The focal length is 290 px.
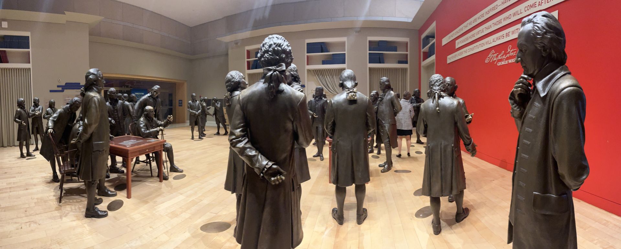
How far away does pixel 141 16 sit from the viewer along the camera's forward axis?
1238 cm

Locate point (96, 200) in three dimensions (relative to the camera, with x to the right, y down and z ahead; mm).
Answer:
(-2737, 964, 3650)

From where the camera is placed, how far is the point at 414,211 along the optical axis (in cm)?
331

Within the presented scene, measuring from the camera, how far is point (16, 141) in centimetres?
841

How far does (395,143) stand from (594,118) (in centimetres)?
276

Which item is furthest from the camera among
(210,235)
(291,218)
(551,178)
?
(210,235)

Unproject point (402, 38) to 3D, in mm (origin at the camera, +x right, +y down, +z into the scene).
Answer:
(3334, -3112, 10320)

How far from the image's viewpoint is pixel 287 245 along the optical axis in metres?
1.63

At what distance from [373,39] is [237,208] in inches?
364

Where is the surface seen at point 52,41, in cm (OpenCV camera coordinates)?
(-769, -246, 852)

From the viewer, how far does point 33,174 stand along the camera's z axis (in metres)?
5.11

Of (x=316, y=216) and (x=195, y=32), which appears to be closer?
(x=316, y=216)

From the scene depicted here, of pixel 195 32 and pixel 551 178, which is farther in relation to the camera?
pixel 195 32

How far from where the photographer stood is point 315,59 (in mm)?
11336

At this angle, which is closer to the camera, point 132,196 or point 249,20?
point 132,196

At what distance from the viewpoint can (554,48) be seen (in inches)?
48.4

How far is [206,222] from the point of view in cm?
316

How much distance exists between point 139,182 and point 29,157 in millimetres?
4348

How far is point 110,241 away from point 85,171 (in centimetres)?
87

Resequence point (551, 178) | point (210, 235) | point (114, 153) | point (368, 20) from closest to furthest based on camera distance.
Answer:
1. point (551, 178)
2. point (210, 235)
3. point (114, 153)
4. point (368, 20)

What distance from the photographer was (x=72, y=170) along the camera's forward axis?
11.9 ft

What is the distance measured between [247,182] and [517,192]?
4.52 feet

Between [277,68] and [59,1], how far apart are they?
12.6 m
